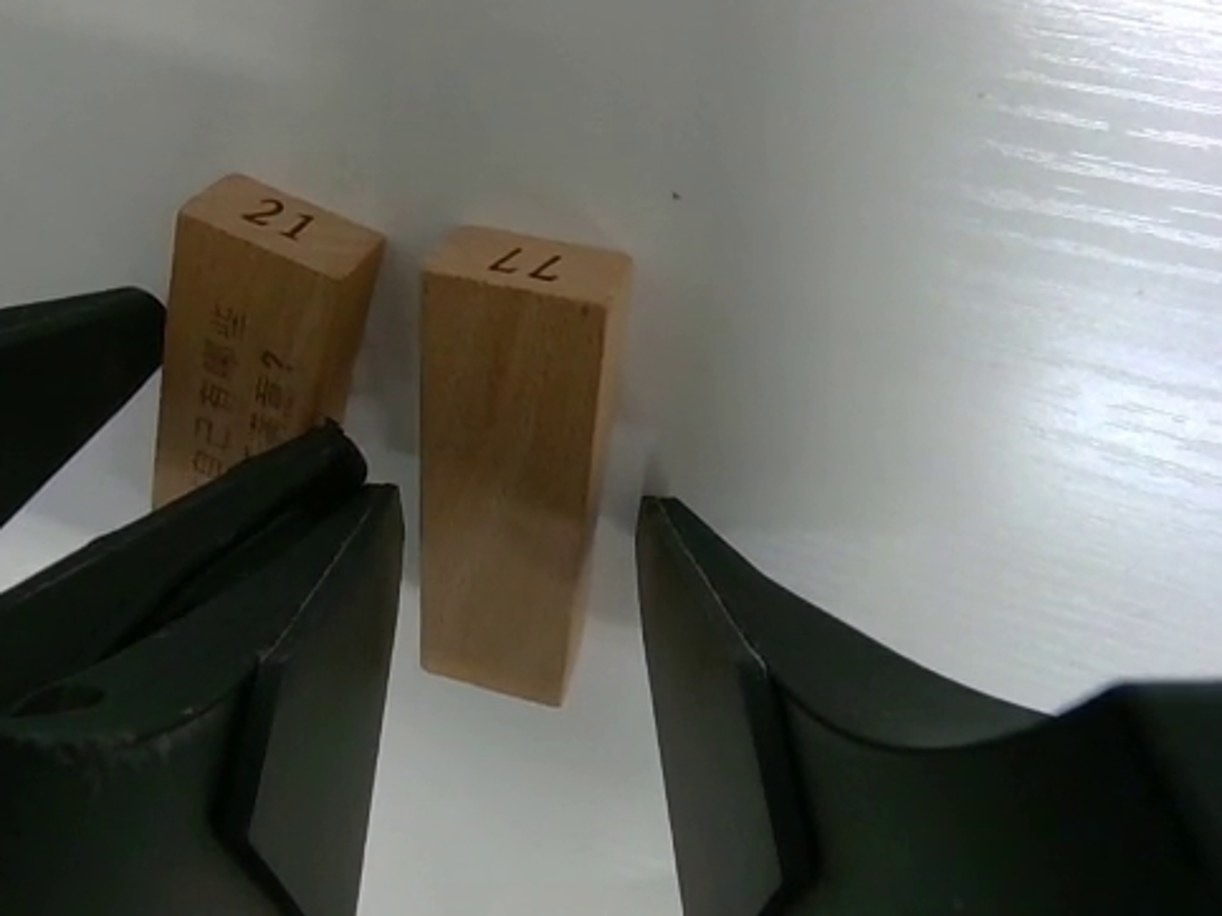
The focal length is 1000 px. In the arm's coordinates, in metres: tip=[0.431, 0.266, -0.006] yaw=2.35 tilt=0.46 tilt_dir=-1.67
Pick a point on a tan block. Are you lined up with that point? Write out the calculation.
Tan block: pixel (517, 406)
Going straight down, the gripper lands at: (510, 511)
Error right in the picture: about 0.003 m
Error up in the picture: about 0.023 m
Picture right, in the arm's axes = (cos(yaw), sin(yaw)) = (cos(2.35), sin(2.35)) = (-0.703, 0.711)
Picture up, in the arm's axes = (-sin(yaw), cos(yaw)) = (-0.711, -0.703)
Move = error right * picture right + error up * picture up = 0.003 * (-0.703, 0.711) + 0.023 * (-0.711, -0.703) = (-0.018, -0.014) m
Goal = tip + move = (0.431, 0.266) + (-0.018, -0.014) = (0.413, 0.252) m
Distance to move = sqrt((-0.018)^2 + (-0.014)^2) = 0.023 m
Lined up (within 0.02 m)? 0.023 >= 0.02, so no
